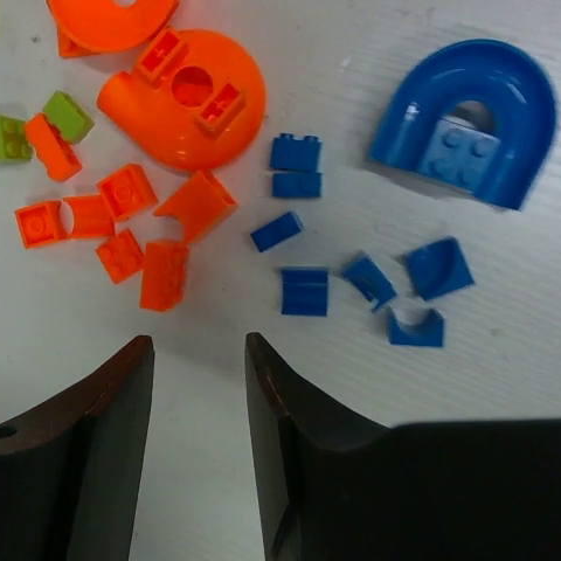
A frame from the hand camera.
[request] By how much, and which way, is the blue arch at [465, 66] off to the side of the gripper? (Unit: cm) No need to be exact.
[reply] right: 8 cm
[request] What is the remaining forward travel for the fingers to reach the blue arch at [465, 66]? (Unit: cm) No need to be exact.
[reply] about 5 cm
